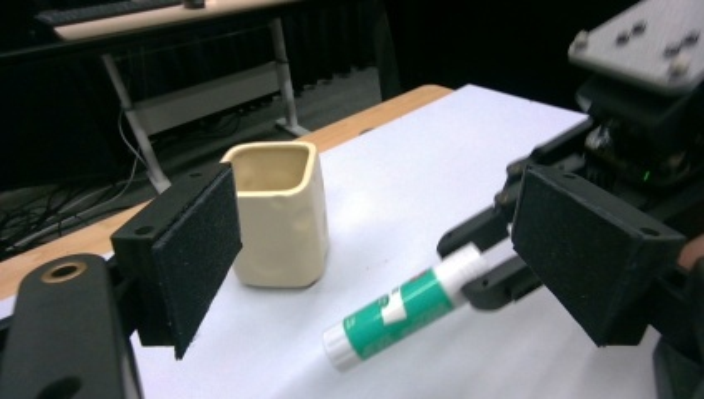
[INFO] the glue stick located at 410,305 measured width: 2.2 cm
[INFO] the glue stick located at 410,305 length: 9.2 cm
